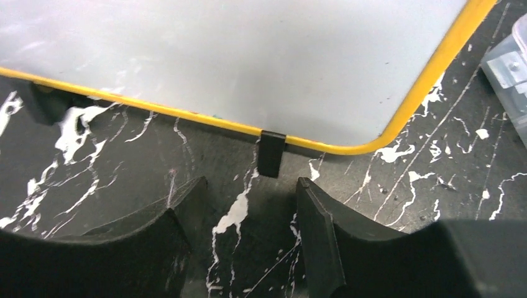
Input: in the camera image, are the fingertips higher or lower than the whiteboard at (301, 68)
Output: lower
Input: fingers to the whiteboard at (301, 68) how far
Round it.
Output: 7 cm
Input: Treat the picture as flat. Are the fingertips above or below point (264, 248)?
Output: above
